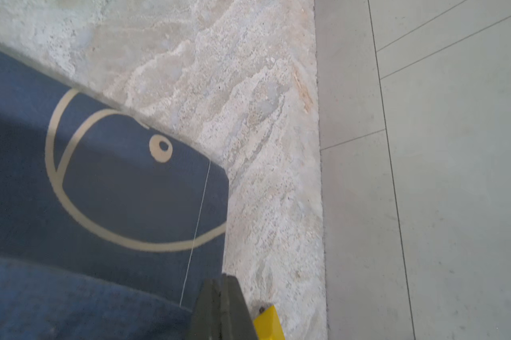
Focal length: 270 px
Distance between end-effector fingertips and the small yellow block at column 269, row 327? Give it in m. Round it. Format: JSON
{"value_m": 0.14}

